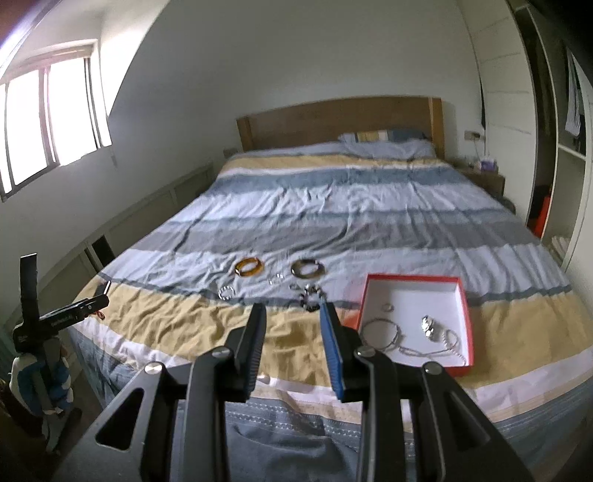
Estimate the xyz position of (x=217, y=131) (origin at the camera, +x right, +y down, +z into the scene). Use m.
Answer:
(-0.786, -1.218, 2.043)

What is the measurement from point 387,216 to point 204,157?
80.98 inches

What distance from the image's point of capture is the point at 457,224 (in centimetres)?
58.9

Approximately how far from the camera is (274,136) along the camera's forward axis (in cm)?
189.5

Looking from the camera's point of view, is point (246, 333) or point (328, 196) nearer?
point (246, 333)

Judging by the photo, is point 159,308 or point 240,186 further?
point 240,186

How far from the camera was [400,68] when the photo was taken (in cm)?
128.7

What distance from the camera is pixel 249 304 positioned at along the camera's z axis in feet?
1.610

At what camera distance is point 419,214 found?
69.1 cm

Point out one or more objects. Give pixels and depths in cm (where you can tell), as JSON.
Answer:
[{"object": "wooden headboard", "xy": [334, 118], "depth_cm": 167.4}, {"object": "amber bangle", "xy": [249, 267]}, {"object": "dark bangle", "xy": [307, 268]}, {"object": "silver bracelet", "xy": [226, 292]}, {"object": "clamp", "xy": [37, 319]}, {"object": "dark bead bracelet", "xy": [310, 296]}]

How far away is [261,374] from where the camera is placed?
1.104 feet

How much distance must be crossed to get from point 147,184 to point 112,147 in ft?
1.476

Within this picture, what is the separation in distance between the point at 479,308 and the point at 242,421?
0.471 m

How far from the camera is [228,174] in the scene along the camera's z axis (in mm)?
1589

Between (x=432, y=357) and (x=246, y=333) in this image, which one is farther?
(x=432, y=357)

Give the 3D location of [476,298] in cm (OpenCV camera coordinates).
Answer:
(38.2, 10.2, 35.1)

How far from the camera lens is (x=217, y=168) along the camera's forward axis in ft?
7.507

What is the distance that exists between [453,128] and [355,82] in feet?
3.146
